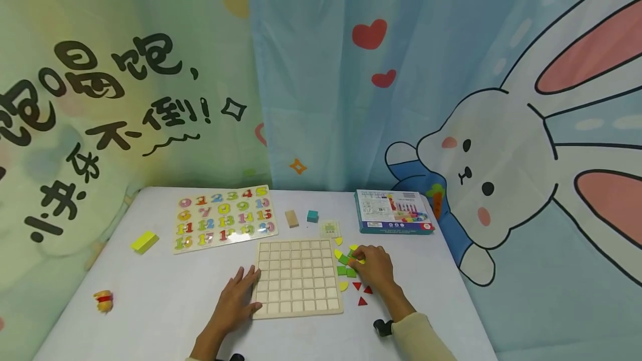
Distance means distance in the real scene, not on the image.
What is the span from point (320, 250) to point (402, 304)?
0.856 feet

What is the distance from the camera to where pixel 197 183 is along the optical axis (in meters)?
0.92

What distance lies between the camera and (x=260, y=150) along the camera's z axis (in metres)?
0.80

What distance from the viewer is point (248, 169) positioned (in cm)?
88.3

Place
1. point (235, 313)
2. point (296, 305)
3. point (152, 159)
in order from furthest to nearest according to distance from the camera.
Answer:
point (152, 159) > point (296, 305) > point (235, 313)

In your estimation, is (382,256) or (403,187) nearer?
(382,256)

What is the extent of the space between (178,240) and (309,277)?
15.01 inches

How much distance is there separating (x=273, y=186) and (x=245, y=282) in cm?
37.6

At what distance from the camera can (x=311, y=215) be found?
77.5 centimetres

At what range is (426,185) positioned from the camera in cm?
85.9

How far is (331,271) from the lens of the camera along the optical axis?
0.67 m

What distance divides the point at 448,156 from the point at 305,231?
495 millimetres

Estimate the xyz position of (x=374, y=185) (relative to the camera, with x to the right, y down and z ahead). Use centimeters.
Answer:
(23.4, 2.0, 92.9)

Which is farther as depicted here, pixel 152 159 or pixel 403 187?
pixel 403 187

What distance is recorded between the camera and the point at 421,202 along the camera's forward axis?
81.4cm

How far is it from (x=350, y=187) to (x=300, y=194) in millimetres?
195

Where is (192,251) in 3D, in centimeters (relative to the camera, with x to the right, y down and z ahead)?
(-32.9, 21.7, 68.2)

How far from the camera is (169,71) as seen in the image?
23.72 inches

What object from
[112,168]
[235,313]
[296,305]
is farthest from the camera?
[112,168]

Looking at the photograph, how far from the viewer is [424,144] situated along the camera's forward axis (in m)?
0.75

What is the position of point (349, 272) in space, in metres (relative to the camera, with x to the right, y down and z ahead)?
(0.099, 0.274, 0.668)

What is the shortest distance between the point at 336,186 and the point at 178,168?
55.0 cm

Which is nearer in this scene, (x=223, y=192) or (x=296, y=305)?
(x=296, y=305)
